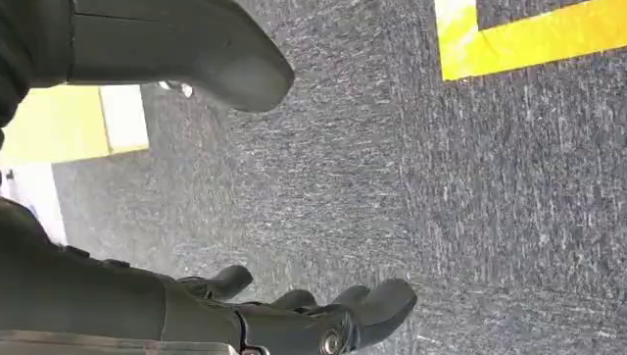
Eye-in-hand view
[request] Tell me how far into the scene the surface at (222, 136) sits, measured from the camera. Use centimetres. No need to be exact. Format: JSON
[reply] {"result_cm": 106}
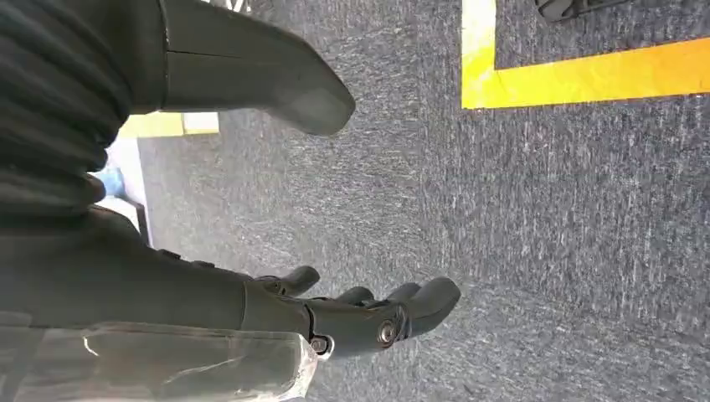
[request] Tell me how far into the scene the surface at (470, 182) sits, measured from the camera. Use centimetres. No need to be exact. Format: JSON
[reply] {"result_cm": 64}
